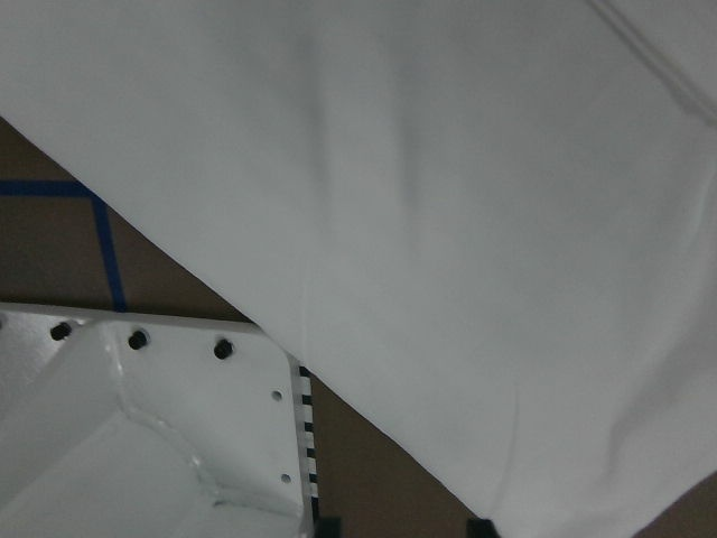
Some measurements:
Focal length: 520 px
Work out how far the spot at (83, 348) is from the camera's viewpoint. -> Estimated at 14.7 in.
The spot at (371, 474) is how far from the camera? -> That's 15.2 in.
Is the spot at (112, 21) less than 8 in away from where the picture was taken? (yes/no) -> No
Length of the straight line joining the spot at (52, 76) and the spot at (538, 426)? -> 13.5 in or so.
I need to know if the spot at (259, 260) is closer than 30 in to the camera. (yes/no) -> Yes
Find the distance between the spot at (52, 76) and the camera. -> Depth: 11.5 in.
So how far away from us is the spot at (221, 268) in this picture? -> It's 12.4 in away.
